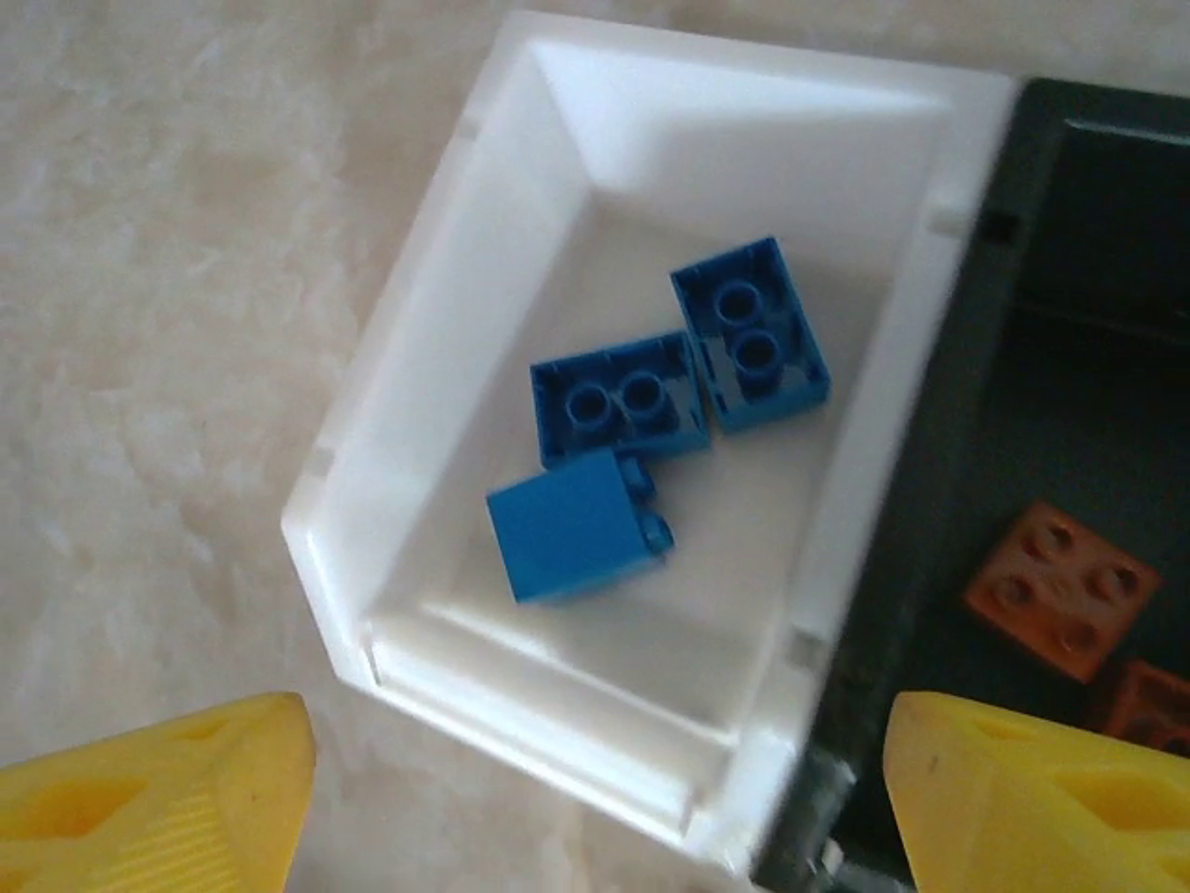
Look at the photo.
> What length does the blue lego seen at (763, 367) have?
about 4.9 centimeters
> What gripper opening do I need for the blue lego seen at (763, 367)?
about 3.1 centimeters
> Work out how far the blue brick seen at (625, 399) is from the camera's viewpoint.
about 21.3 centimeters
